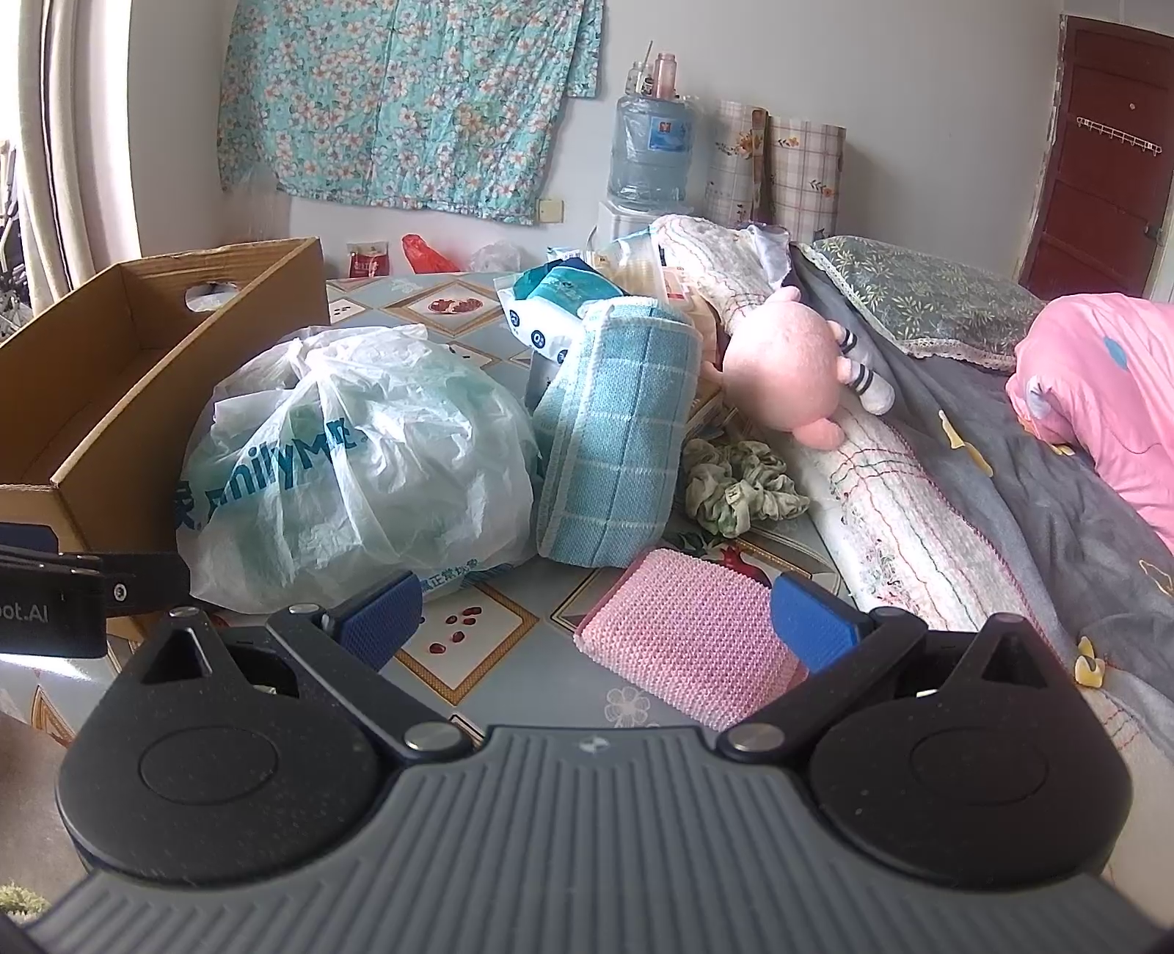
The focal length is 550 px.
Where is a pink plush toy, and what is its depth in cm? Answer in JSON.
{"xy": [784, 368], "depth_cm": 34.0}
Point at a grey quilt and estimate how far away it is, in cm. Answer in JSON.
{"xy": [1027, 469], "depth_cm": 38.5}
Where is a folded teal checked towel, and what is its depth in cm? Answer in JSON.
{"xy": [616, 440], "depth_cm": 28.8}
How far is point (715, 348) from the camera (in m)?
0.505
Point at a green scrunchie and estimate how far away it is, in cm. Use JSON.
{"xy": [742, 491], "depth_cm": 31.3}
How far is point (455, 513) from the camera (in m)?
0.246
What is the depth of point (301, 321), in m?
0.438
